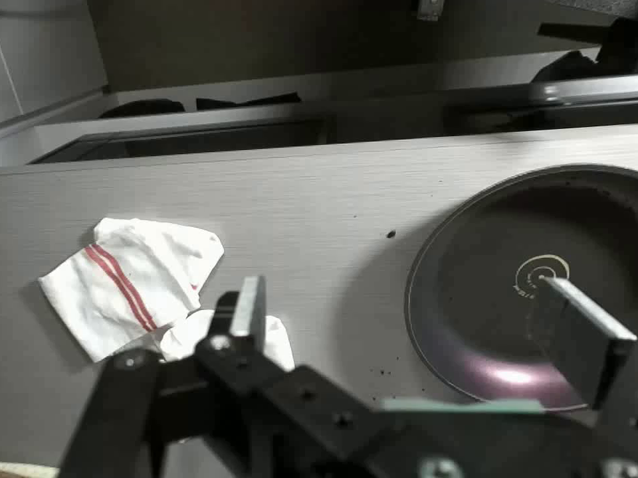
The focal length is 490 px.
1. Is pixel (x=186, y=370) or pixel (x=48, y=226) the nearer one?
pixel (x=186, y=370)
2. The countertop at pixel (x=306, y=199) closer than pixel (x=52, y=433)? Return a boolean.
true
3. Pixel (x=88, y=356) vs pixel (x=615, y=249), which is nearer the lens?
pixel (x=615, y=249)
